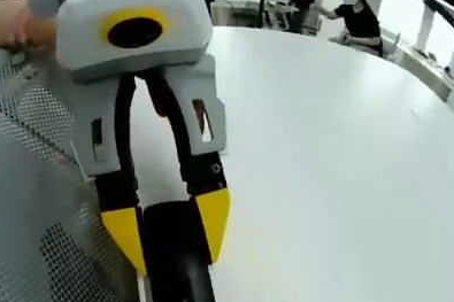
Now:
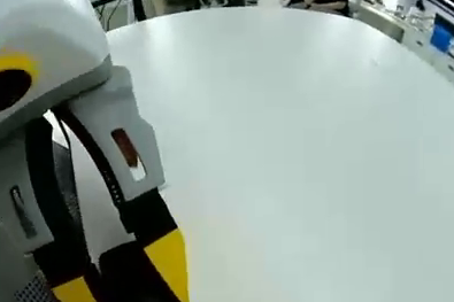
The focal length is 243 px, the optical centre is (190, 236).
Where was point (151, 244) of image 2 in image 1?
[202, 194]
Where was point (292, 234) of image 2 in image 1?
[311, 233]
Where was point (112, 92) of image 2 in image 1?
[198, 71]
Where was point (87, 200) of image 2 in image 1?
[137, 163]
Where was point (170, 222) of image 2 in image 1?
[222, 182]
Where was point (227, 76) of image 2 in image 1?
[279, 93]
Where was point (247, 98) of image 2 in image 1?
[294, 115]
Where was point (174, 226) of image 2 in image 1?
[224, 186]
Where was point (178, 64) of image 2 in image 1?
[238, 73]
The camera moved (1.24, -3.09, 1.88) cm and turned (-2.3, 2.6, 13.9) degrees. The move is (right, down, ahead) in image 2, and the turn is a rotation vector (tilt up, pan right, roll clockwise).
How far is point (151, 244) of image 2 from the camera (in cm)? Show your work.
Same point in image 1: (202, 194)
Lens distortion: small
Without the rotation = (202, 194) rotated by (2.3, -2.6, -13.9) degrees = (179, 184)
Shift in y = 184 − 244 = -60 px
Pixels from centre = 184 − 236 = -52 px
Depth = (focal length × move down − pixels from centre × move ahead) / shift = (243 × (-3.09) − (-52) × 1.88) / (-60) = (-750.87 − (-97.76)) / (-60) = -653.11 / (-60) = 10.9 cm
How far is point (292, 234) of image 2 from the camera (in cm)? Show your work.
Same point in image 1: (311, 233)
Lens distortion: too large to triangulate
Estimated depth ≈ 16.2 cm
